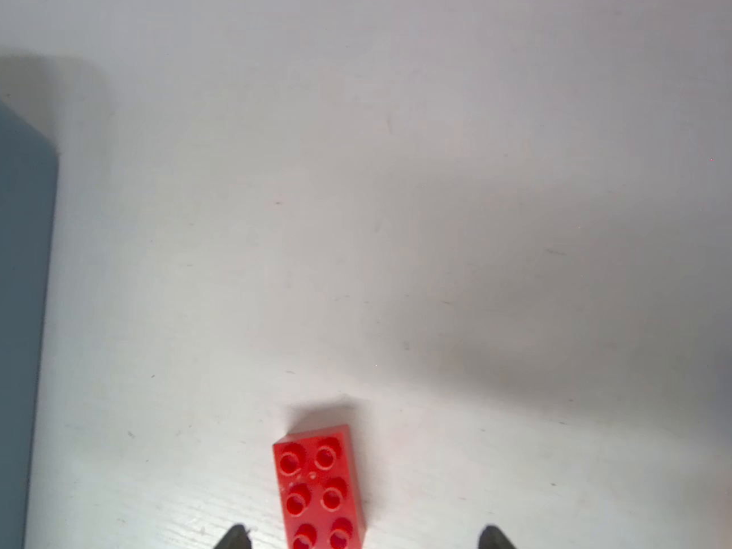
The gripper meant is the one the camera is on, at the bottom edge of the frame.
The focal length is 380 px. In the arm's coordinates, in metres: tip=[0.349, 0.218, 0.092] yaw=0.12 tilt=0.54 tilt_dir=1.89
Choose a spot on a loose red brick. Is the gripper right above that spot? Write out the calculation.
Loose red brick: at (320, 492)
Going straight down, the gripper lands at: (380, 459)
Error right in the image: about -0.024 m
Error up in the image: about -0.010 m
Image right, in the arm's axes = (cos(yaw), sin(yaw)) = (cos(0.12), sin(0.12)) = (0.993, 0.120)
Image up, in the arm's axes = (-sin(yaw), cos(yaw)) = (-0.120, 0.993)
Move = error right * image right + error up * image up = -0.024 * (0.993, 0.120) + (-0.010) * (-0.120, 0.993) = (-0.023, -0.013) m
New position = tip + move = (0.349, 0.218) + (-0.023, -0.013) = (0.326, 0.205) m
Distance to move = sqrt((-0.023)^2 + (-0.013)^2) = 0.026 m
Lined up (within 0.02 m)? 0.026 >= 0.02, so no
